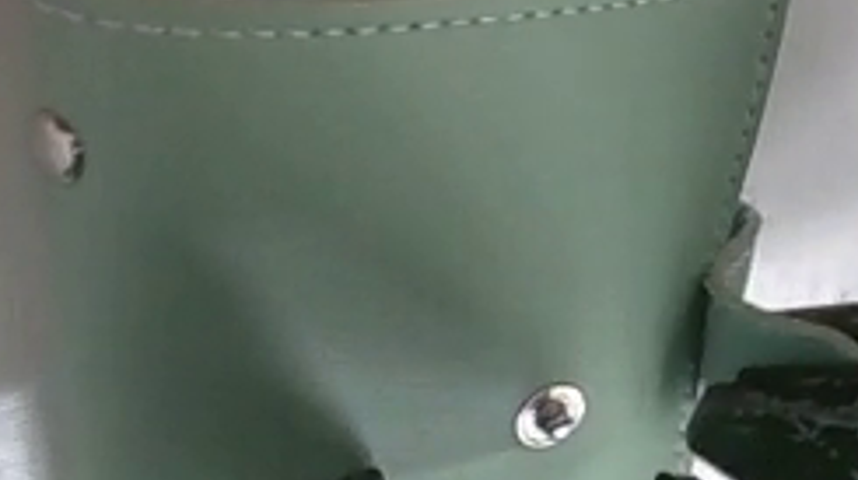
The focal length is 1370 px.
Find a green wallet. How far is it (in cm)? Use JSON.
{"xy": [397, 148], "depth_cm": 13.3}
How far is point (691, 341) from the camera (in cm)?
17.6
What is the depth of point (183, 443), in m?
0.144
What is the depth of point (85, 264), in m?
0.135
